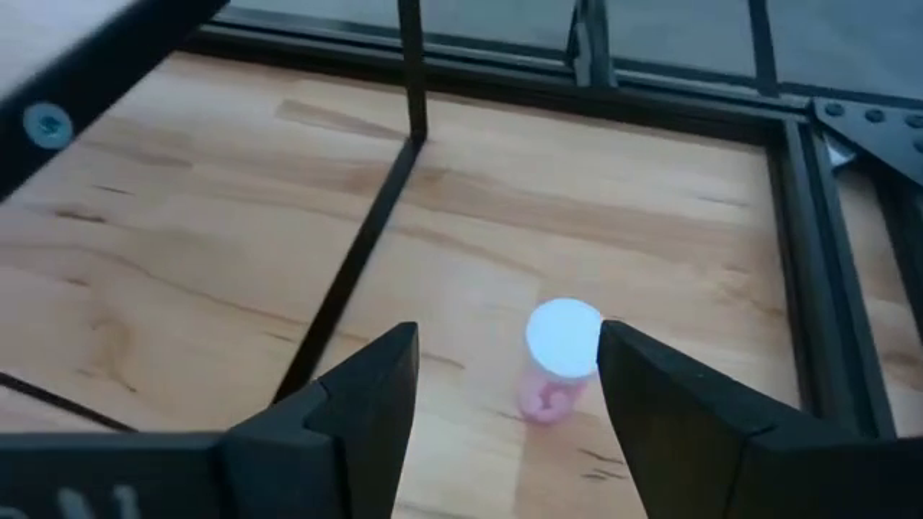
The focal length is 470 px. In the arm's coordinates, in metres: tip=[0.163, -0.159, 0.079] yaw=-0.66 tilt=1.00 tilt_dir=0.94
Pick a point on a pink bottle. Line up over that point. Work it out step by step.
Pink bottle: at (557, 361)
Spot straight below the gripper: (503, 446)
Offset right in the picture ≈ 0.016 m
Offset up in the picture ≈ 0.011 m
Picture right, in the arm's axes = (cos(yaw), sin(yaw)) = (cos(-0.66), sin(-0.66)) = (0.790, -0.613)
Picture up, in the arm's axes = (-sin(yaw), cos(yaw)) = (0.613, 0.790)
Move = offset right × picture right + offset up × picture up = 0.016 × (0.790, -0.613) + 0.011 × (0.613, 0.790) = (0.019, -0.001) m
Goal = tip + move = (0.163, -0.159) + (0.019, -0.001) = (0.182, -0.160) m
Length of the move = √(0.019² + (-0.001)²) = 0.019 m
Lined up already (within 0.02 m)? 0.019 < 0.02, so yes
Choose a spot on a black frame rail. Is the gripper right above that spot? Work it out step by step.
Black frame rail: at (808, 274)
Spot straight below the gripper: (503, 446)
Offset right in the picture ≈ 0.141 m
Offset up in the picture ≈ 0.071 m
Picture right, in the arm's axes = (cos(yaw), sin(yaw)) = (cos(-0.66), sin(-0.66)) = (0.790, -0.613)
Picture up, in the arm's axes = (-sin(yaw), cos(yaw)) = (0.613, 0.790)
Move = offset right × picture right + offset up × picture up = 0.141 × (0.790, -0.613) + 0.071 × (0.613, 0.790) = (0.155, -0.030) m
Goal = tip + move = (0.163, -0.159) + (0.155, -0.030) = (0.318, -0.189) m
Length of the move = √(0.155² + (-0.030)²) = 0.158 m
Lined up (within 0.02 m)? 0.158 ≥ 0.02, so no
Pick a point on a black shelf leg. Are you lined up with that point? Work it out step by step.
Black shelf leg: at (354, 267)
Spot straight below the gripper: (503, 446)
Offset right in the picture ≈ -0.070 m
Offset up in the picture ≈ 0.084 m
Picture right, in the arm's axes = (cos(yaw), sin(yaw)) = (cos(-0.66), sin(-0.66)) = (0.790, -0.613)
Picture up, in the arm's axes = (-sin(yaw), cos(yaw)) = (0.613, 0.790)
Move = offset right × picture right + offset up × picture up = -0.070 × (0.790, -0.613) + 0.084 × (0.613, 0.790) = (-0.004, 0.109) m
Goal = tip + move = (0.163, -0.159) + (-0.004, 0.109) = (0.159, -0.050) m
Length of the move = √((-0.004)² + 0.109²) = 0.109 m
Lined up (within 0.02 m)? 0.109 ≥ 0.02, so no
